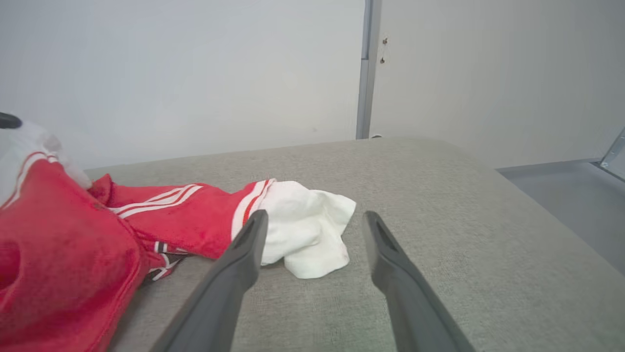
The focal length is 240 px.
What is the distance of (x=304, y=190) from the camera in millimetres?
192

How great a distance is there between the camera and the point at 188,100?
1.550 feet

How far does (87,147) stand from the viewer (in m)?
0.49

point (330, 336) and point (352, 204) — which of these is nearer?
point (330, 336)

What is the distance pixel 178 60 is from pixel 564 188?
4.259 feet

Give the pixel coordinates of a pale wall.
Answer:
(195, 73)

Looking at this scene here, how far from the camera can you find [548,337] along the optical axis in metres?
0.15

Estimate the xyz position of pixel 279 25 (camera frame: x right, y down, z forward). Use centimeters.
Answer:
(-6.2, -30.1, 42.7)

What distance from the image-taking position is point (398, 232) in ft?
0.73

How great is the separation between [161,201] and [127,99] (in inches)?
14.88

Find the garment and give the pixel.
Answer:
(63,254)

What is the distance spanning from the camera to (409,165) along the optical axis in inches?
12.87

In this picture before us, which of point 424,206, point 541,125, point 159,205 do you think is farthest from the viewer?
point 541,125

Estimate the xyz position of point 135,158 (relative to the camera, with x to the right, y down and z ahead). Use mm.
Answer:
(-387, -78, 518)

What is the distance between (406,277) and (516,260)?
0.19 metres

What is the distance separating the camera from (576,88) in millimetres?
664

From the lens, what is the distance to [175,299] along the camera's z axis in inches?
6.72

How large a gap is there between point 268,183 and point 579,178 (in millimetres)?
1251

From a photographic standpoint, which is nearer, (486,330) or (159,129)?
(486,330)
